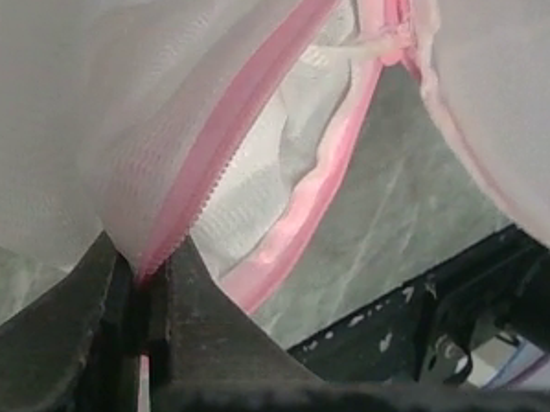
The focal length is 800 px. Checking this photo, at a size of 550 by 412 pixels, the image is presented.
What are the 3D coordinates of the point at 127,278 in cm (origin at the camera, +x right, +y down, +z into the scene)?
(-2.1, 1.0, 11.0)

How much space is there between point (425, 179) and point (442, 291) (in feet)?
0.28

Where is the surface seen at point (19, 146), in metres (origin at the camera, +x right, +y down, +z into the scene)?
(-0.054, -0.012, 0.162)

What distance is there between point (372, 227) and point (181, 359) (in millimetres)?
308

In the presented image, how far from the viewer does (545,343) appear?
0.50m

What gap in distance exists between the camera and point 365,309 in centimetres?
41.9

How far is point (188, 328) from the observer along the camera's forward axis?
0.09m

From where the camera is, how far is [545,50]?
0.707ft

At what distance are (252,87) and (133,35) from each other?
3.4 centimetres

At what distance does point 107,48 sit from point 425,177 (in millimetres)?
267

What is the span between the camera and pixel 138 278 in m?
0.11

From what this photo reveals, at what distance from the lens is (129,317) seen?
4.03 inches

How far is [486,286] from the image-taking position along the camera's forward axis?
0.49 m

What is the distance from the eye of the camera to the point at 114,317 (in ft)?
0.31

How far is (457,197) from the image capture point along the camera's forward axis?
0.43 metres

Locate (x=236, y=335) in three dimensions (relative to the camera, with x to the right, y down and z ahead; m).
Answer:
(-0.005, 0.014, 0.090)
